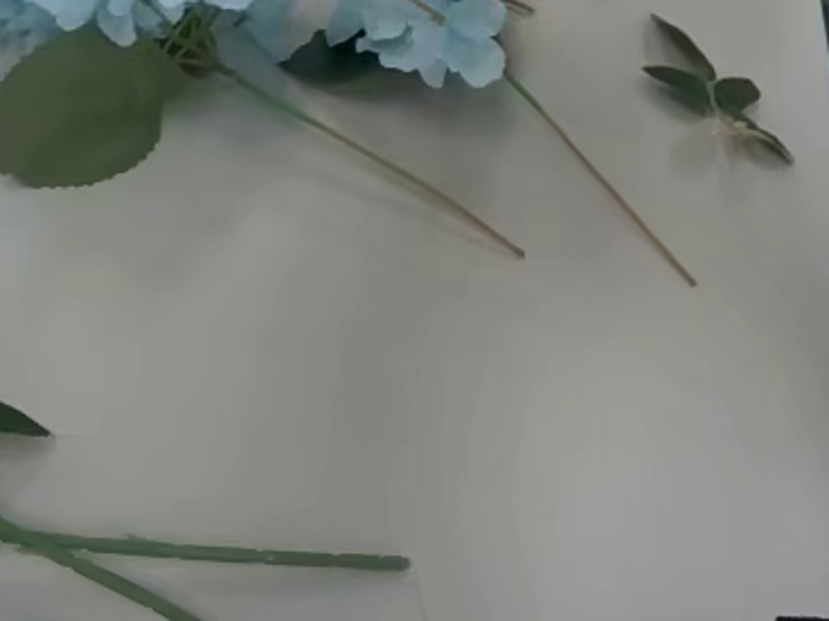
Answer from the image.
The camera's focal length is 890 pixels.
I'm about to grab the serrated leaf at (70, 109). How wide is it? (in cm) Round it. About 8 centimetres
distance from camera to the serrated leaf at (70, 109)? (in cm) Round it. About 41 centimetres
